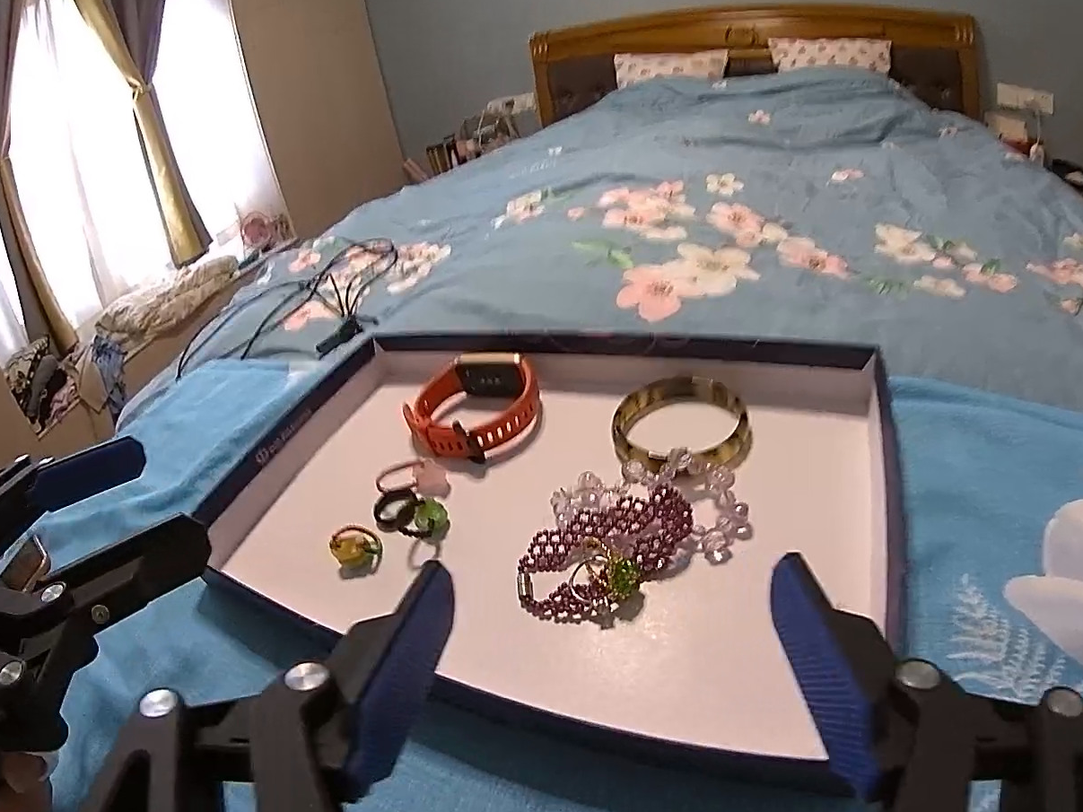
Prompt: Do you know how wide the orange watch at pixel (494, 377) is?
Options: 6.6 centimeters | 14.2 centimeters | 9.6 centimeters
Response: 6.6 centimeters

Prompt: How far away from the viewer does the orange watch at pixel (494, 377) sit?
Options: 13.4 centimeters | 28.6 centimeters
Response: 28.6 centimeters

